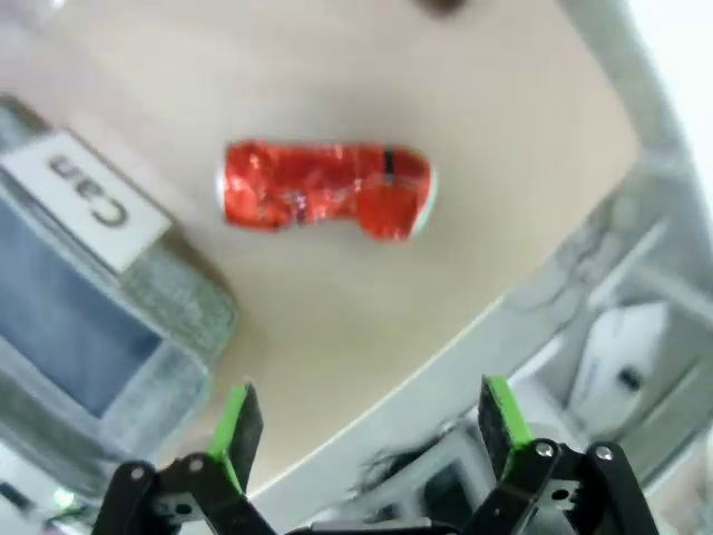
Of the basket located at <167, 324> and point <156, 378>, the more remote from the camera is point <156, 378>.
Seen from the camera, the red can located at <322, 187> lies at a depth of 22.7 cm.
Judging by eye, point <104, 109> is 22.9 cm from the camera.
The direct distance between the basket located at <167, 324> and the red can located at <322, 187> works out to 11.7 cm.
